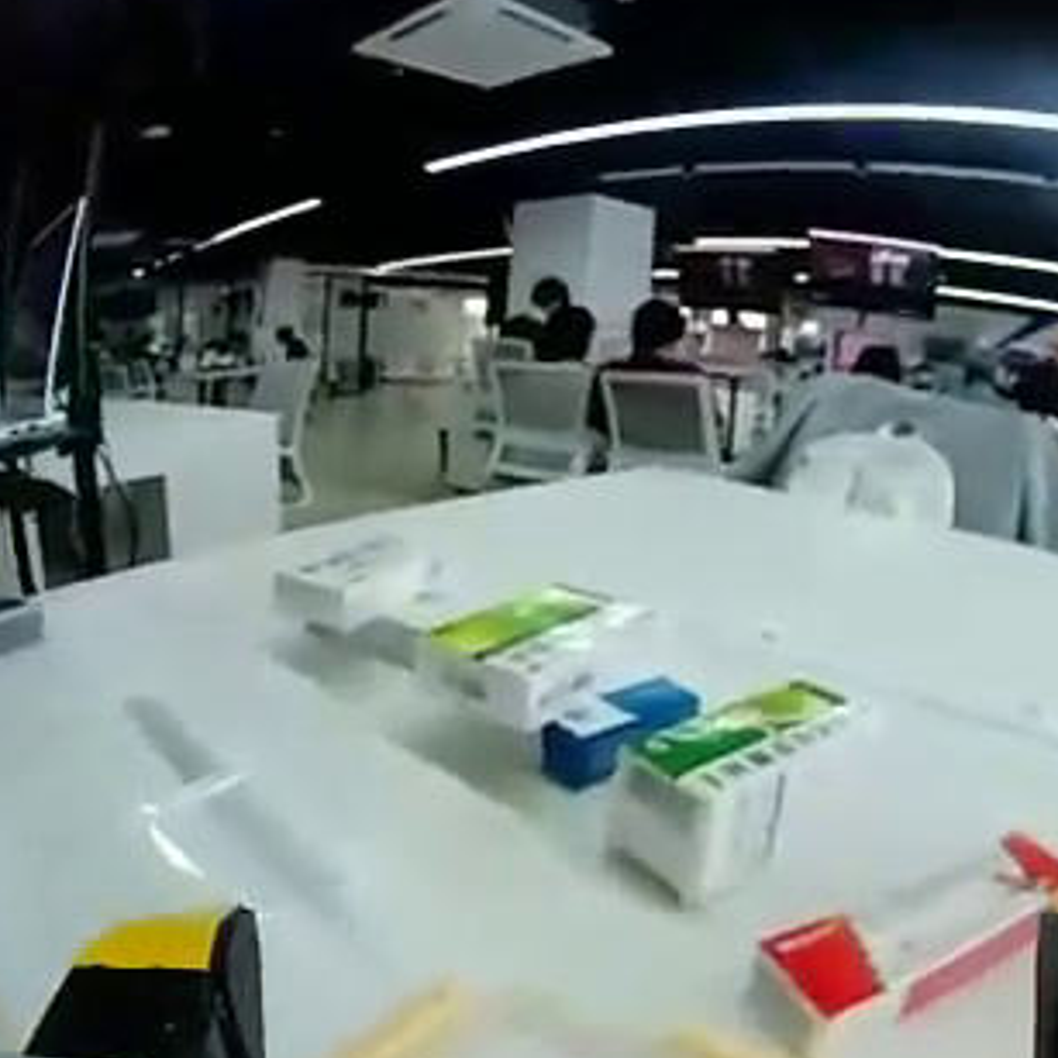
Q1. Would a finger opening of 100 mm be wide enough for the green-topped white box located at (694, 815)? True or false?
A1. True.

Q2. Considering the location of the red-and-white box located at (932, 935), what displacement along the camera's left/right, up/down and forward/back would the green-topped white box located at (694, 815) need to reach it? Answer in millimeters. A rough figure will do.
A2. right: 83; down: 41; back: 33

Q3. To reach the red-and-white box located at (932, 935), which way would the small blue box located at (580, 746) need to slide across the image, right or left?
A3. right

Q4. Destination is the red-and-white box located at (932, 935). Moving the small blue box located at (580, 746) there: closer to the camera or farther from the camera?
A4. closer

